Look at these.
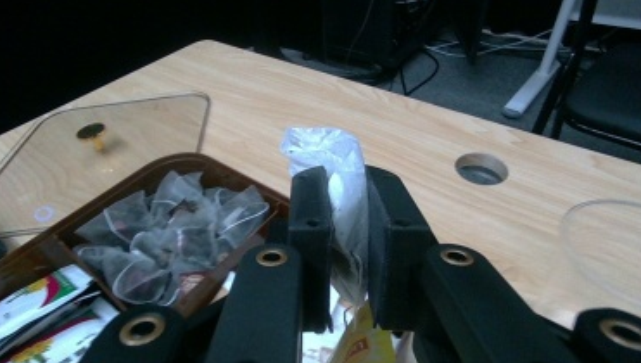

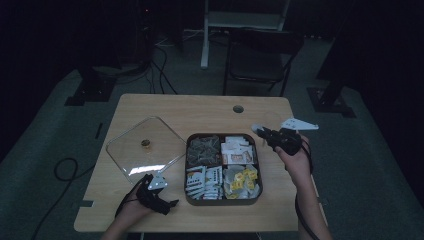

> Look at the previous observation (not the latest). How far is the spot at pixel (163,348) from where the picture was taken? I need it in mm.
roughly 52 millimetres
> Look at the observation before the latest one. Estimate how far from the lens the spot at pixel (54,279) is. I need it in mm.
roughly 264 millimetres
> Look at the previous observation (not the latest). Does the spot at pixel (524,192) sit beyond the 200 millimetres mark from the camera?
yep
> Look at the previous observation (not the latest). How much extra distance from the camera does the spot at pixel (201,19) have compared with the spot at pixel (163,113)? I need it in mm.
roughly 794 millimetres
